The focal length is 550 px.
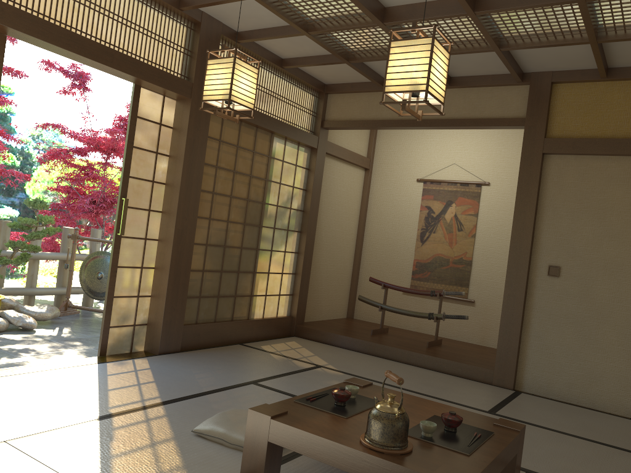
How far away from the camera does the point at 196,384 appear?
3963 millimetres

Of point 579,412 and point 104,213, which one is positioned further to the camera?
point 104,213

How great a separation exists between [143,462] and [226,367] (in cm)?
196

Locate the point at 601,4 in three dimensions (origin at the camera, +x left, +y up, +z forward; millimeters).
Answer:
(-1956, 1585, 3734)

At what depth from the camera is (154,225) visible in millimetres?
4785

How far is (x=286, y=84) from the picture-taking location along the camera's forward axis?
5965mm

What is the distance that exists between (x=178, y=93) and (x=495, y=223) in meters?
4.08

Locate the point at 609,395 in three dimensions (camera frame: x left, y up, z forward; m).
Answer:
(-2.54, -1.37, 4.71)

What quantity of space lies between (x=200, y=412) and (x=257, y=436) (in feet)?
3.48

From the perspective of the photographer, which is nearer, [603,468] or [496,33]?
[603,468]

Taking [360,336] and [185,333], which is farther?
[360,336]

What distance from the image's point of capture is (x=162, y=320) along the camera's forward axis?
4.71 metres

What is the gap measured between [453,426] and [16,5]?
362 centimetres

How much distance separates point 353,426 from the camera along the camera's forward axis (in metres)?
2.44

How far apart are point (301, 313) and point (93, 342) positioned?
232cm

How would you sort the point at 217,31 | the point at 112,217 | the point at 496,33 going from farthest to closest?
the point at 112,217 > the point at 217,31 > the point at 496,33

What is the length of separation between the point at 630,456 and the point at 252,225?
3.79 m

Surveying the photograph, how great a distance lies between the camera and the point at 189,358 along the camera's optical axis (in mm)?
4686

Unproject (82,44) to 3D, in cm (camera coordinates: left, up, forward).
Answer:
(164, 135, 383)

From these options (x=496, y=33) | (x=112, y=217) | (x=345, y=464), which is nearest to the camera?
(x=345, y=464)

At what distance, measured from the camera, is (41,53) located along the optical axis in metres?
9.80

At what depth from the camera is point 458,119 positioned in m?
5.58

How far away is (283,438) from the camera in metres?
2.36
